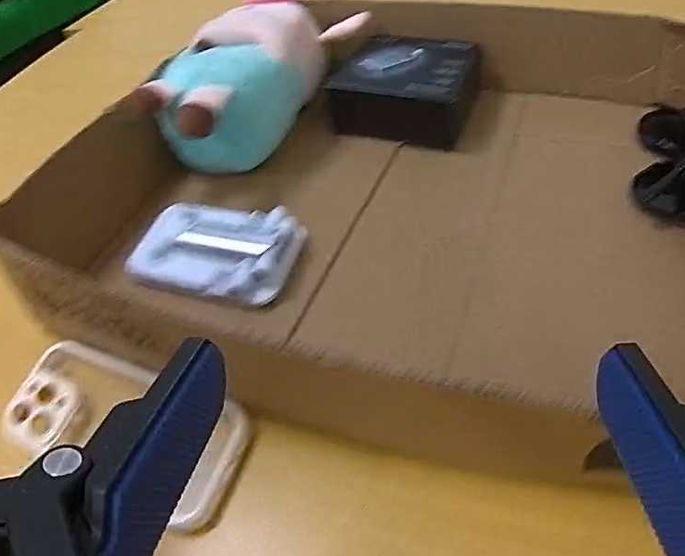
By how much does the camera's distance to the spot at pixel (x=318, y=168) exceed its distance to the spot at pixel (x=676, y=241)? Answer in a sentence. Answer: The additional distance from the camera to the spot at pixel (x=318, y=168), beyond the spot at pixel (x=676, y=241), is 9.9 cm.
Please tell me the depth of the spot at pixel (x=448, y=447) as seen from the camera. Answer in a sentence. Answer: The depth of the spot at pixel (x=448, y=447) is 23.2 cm.
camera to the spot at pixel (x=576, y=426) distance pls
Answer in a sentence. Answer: The estimated depth of the spot at pixel (x=576, y=426) from the camera is 18.2 cm.
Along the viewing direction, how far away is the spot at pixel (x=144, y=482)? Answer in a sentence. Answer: The image puts the spot at pixel (x=144, y=482) at a depth of 8.4 cm.
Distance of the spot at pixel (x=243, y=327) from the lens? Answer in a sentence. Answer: The depth of the spot at pixel (x=243, y=327) is 32.2 cm.
